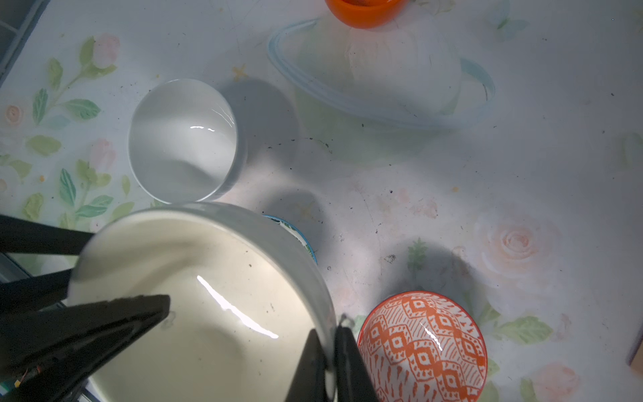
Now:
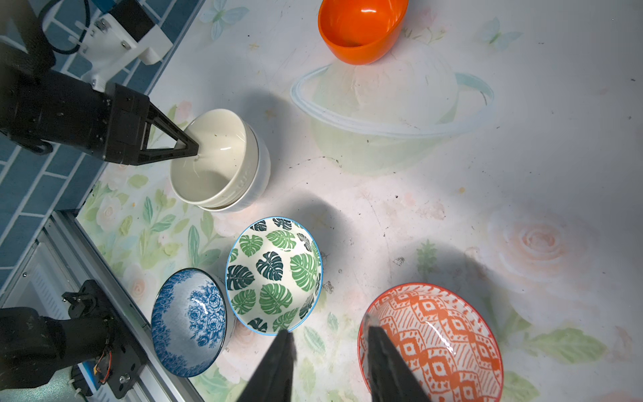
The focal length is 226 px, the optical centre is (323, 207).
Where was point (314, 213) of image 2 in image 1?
[300, 205]
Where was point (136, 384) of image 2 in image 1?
[80, 398]
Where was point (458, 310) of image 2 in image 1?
[449, 311]
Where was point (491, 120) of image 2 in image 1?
[489, 117]
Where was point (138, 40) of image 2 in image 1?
moved
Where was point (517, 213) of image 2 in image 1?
[501, 215]
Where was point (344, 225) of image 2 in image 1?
[334, 219]
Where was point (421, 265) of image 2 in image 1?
[411, 263]
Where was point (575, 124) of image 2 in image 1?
[561, 131]
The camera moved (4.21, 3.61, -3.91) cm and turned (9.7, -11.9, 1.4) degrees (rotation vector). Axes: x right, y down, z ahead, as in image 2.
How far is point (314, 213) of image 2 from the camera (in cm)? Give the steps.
In image 1: (300, 205)
Lens distortion: small
With the camera's turn undone = (300, 205) rotated by (-9.7, 11.9, -1.4) degrees = (348, 244)
Parallax in x = 348 - 314 = 34 px
Pixels from centre = 348 - 323 = 25 px
Depth = (focal length * move right - pixels from centre * move ahead) / parallax = (226 * 4.21 - 25 * (-3.91)) / 34 = (951.46 - (-97.75)) / 34 = 1049.21 / 34 = 30.9 cm
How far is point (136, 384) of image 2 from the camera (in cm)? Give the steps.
In image 1: (80, 398)
Lens distortion: small, but non-square pixels can throw off triangulation
Estimated depth ~ 34.8 cm
